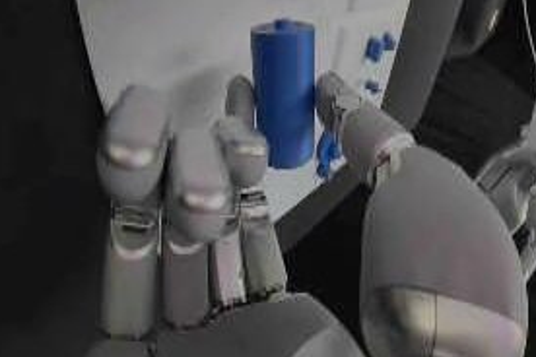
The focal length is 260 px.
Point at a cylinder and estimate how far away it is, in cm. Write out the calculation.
Pixel: (282, 88)
Edges: (255, 95), (313, 95)
Span in the image = 313 - 255 = 58 px
Physical span ≈ 3.0 cm
Distance from the camera = focal length · physical span / span in the image = 260 · 3.0 / 58 = 13.4 cm
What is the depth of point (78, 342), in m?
0.18
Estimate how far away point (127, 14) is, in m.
0.11
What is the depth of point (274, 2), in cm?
17.4
